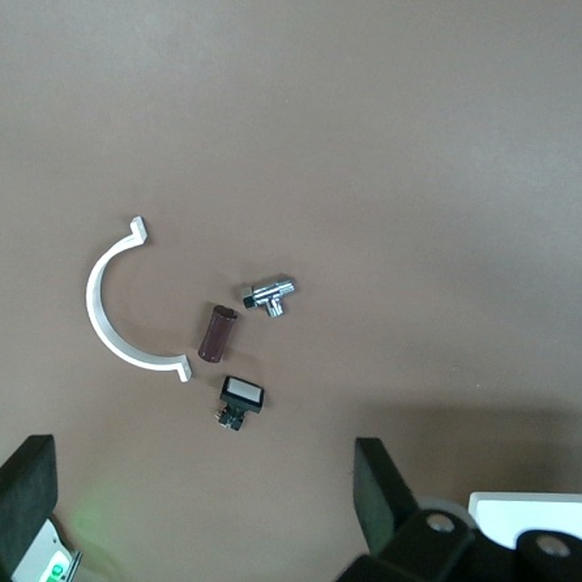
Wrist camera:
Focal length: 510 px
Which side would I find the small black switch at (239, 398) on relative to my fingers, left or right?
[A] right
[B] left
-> [A] right
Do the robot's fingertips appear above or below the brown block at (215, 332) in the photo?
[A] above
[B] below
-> [B] below
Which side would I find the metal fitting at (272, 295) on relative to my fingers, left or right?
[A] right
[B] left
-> [A] right
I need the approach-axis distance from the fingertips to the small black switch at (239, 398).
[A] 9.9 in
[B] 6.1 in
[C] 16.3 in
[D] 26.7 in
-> [C] 16.3 in
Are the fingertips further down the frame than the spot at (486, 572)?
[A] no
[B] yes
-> [A] no
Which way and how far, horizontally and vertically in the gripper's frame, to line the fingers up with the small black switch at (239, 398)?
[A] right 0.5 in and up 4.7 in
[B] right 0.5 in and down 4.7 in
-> [B] right 0.5 in and down 4.7 in
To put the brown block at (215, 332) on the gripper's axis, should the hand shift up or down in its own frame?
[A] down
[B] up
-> [A] down
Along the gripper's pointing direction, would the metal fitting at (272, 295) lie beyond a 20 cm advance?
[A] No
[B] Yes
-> [B] Yes
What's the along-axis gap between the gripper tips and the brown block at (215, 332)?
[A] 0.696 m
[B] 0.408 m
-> [B] 0.408 m
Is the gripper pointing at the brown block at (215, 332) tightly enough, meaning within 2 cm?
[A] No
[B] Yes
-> [A] No
